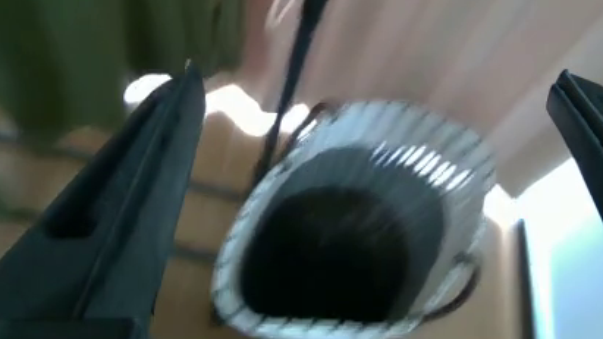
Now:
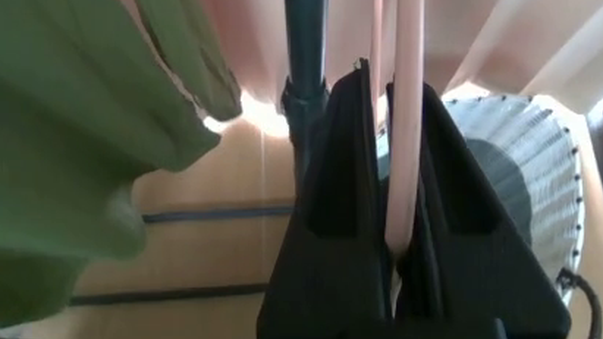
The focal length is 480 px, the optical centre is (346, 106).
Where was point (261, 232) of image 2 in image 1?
[208, 209]
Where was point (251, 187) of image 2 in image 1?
[212, 169]
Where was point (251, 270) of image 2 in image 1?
[187, 238]
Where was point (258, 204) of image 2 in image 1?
[213, 185]
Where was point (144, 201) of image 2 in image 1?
hidden
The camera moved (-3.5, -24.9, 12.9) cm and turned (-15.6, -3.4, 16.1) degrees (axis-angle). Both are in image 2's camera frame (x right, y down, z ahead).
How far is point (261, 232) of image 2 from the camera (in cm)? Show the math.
In image 1: (208, 209)
Lens distortion: small
Corrected for the turn = (208, 209) rotated by (15.6, 3.4, -16.1) degrees = (256, 107)
Shift in y = 107 - 232 = -125 px
Pixels from centre = 107 - 106 = 1 px
Depth = (focal length · move down - pixels from centre · move ahead) / shift = (480 · (-24.9) - 1 · 12.9) / (-125) = (-11952 - 12.9) / (-125) = -11964.9 / (-125) = 95.7 cm
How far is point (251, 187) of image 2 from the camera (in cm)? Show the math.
In image 1: (212, 169)
Lens distortion: small
Corrected for the turn = (212, 169) rotated by (15.6, 3.4, -16.1) degrees = (247, 69)
Shift in y = 69 - 187 = -118 px
Pixels from centre = 69 - 106 = -37 px
Depth = (focal length · move down - pixels from centre · move ahead) / shift = (480 · (-24.9) - (-37) · 12.9) / (-118) = (-11952 - (-477.3)) / (-118) = -11474.7 / (-118) = 97.2 cm
